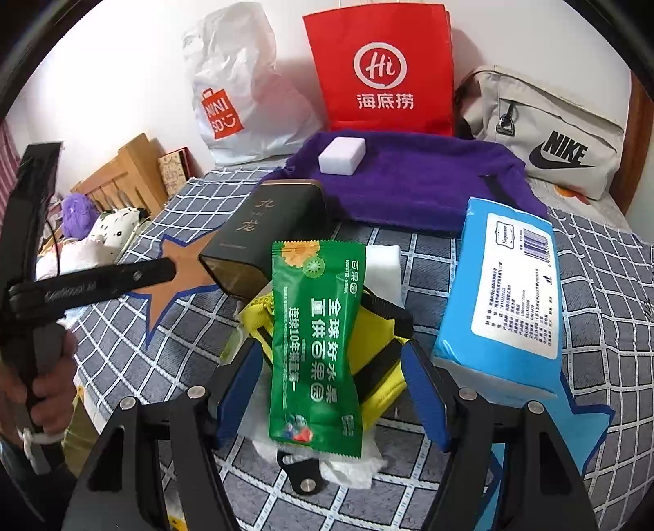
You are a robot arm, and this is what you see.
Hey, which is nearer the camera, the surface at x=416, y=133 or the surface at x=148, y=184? surface at x=416, y=133
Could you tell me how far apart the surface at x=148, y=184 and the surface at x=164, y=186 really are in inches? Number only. 2.9
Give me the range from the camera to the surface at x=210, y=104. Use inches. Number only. 13.1
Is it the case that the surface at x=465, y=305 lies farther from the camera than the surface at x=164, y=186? no
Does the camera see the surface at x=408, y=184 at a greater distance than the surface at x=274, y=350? yes
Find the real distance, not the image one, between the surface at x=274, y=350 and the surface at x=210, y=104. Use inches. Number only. 17.5
